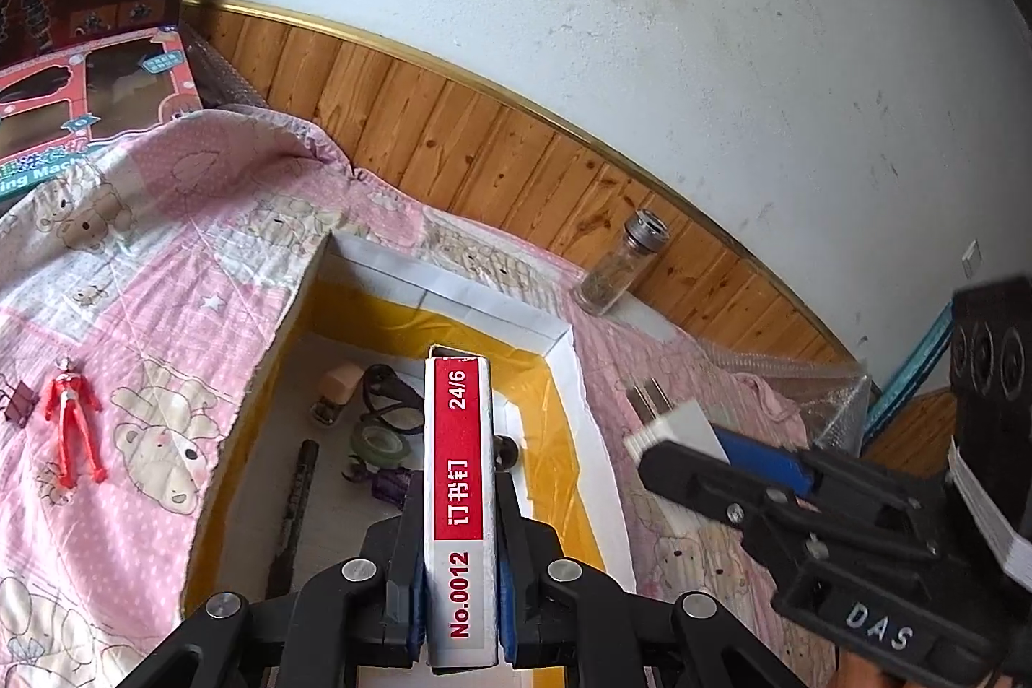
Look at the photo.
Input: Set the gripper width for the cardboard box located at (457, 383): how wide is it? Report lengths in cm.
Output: Close to 1.4 cm.
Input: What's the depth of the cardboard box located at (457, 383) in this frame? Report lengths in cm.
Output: I'd estimate 9.8 cm.
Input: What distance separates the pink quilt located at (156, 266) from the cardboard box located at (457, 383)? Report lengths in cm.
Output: approx 42.2 cm
